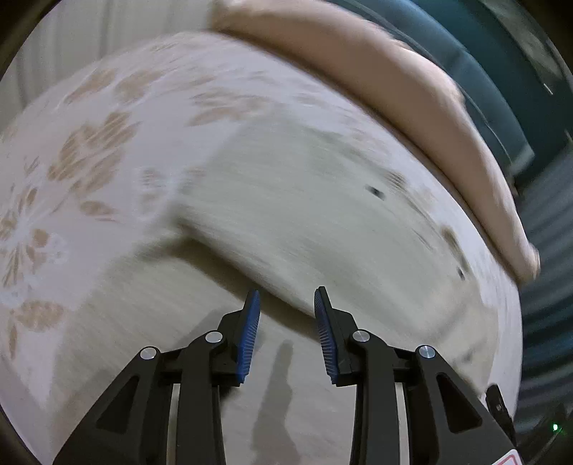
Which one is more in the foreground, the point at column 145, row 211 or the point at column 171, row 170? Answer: point at column 145, row 211
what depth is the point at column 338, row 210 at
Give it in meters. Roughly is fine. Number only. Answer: 0.22
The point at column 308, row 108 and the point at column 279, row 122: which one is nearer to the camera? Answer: point at column 279, row 122
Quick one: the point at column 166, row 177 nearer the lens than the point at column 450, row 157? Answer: yes
